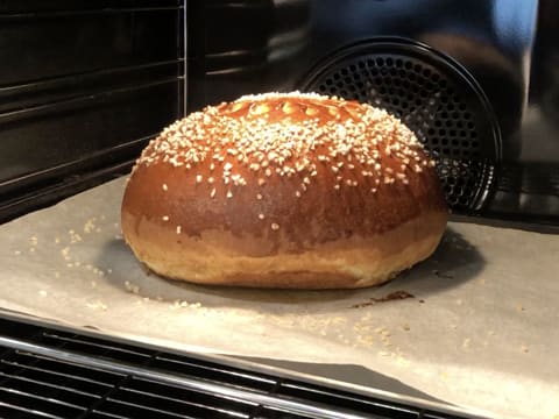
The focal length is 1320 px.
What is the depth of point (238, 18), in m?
1.18
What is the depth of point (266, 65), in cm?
117.0
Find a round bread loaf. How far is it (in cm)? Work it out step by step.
Pixel: (284, 194)
Edge pixels: (124, 199), (440, 192)
Apparent size = sqrt((440 - 124)^2 + (199 - 192)^2) = 316 px
Real size ≈ 22.5 cm
Distance from the camera = focal length * real size / apparent size = 1320 * 22.5 / 316 = 94.0 cm
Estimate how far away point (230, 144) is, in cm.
94.3
